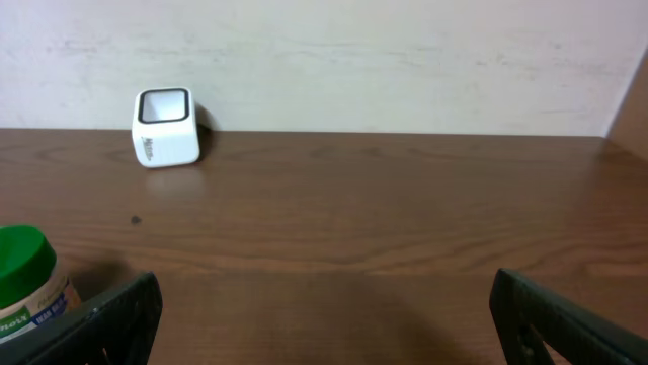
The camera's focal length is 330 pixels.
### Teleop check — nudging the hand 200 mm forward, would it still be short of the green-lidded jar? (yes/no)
No

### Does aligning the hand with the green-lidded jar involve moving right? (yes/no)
No

